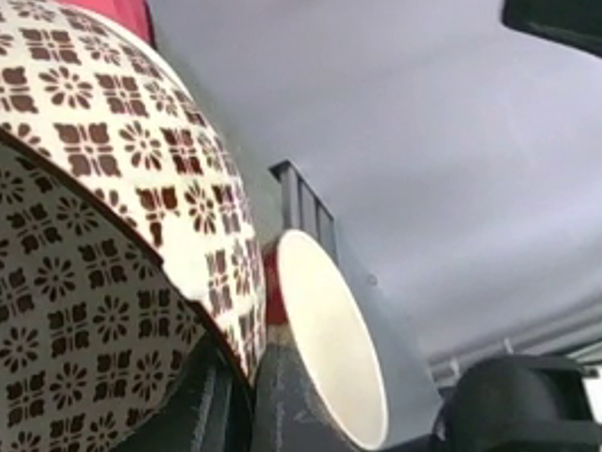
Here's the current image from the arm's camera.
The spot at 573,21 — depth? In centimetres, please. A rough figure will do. I'd estimate 30cm.
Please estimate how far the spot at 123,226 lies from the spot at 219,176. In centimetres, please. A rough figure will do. Roughly 3cm.
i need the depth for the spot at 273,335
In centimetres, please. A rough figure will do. Somewhere near 39cm.
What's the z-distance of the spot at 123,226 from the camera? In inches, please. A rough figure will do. It's 4in away.
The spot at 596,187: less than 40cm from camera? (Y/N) N
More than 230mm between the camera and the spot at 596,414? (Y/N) Y
